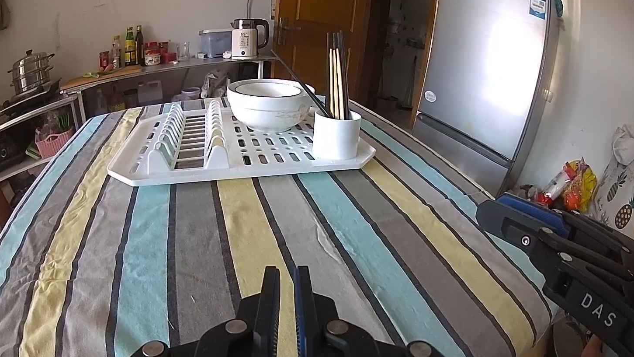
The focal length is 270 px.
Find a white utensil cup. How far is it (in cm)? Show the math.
Location: (335, 138)
Edge pixels: (313, 134), (359, 136)
Span in pixels = √((359 - 313)² + (136 - 134)²) = 46 px
Actual span ≈ 6.6 cm
Depth = focal length × actual span / span in pixels = 270 × 6.6 / 46 = 38.7 cm
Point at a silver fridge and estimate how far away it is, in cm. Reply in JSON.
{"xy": [459, 114], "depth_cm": 88.3}
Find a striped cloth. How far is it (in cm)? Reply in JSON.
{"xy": [99, 266], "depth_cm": 20.0}
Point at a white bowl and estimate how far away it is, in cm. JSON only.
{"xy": [267, 104], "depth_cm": 39.5}
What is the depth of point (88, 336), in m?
0.14
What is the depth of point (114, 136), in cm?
44.1
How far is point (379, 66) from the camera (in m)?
3.07
